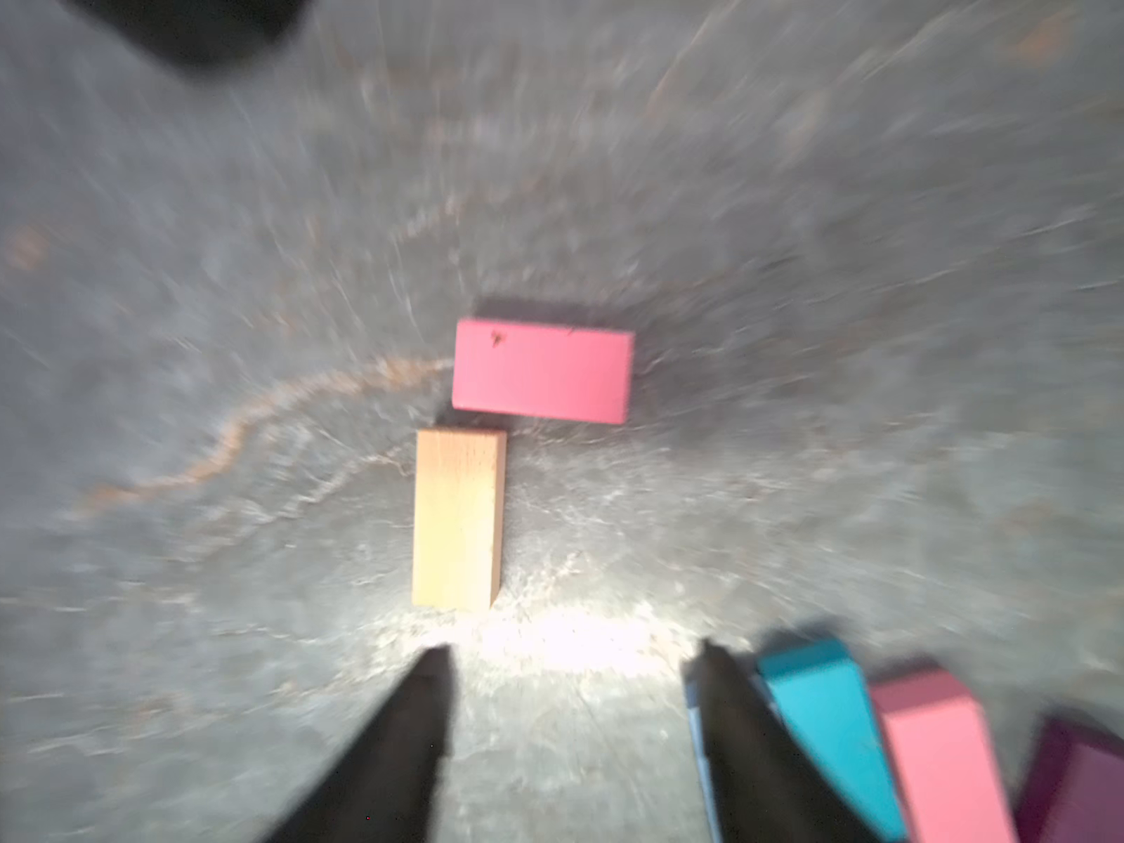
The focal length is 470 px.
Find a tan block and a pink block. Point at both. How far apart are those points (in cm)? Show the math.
Tan block: at (457, 518), depth: about 16.8 cm
Pink block: at (542, 371), depth: about 16.1 cm
Gap in the image plane: about 5.7 cm
Depth gap = 16.8 - 16.1 = 0.7 cm
Total distance = sqrt(gap in the image plane^2 + depth gap^2) = sqrt(5.7^2 + 0.7^2) = 5.7 cm
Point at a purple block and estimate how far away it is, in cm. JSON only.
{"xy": [1089, 788], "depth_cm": 15.4}
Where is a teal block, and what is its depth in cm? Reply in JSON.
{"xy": [827, 730], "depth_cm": 16.1}
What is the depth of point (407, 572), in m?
0.185
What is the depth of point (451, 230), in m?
0.175
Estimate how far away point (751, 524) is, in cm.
17.2
